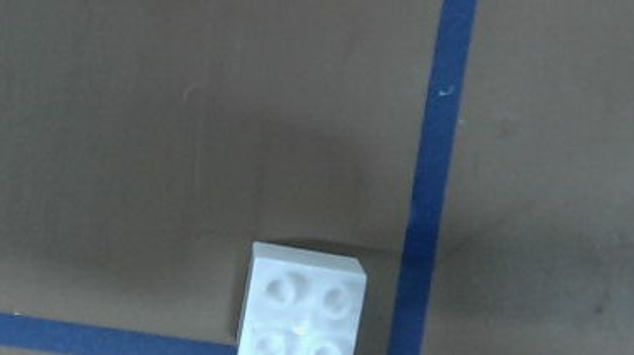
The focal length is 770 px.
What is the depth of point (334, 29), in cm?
23.1
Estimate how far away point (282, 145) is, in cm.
23.3
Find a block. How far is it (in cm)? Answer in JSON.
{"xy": [301, 312], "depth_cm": 21.6}
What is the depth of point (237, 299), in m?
0.236
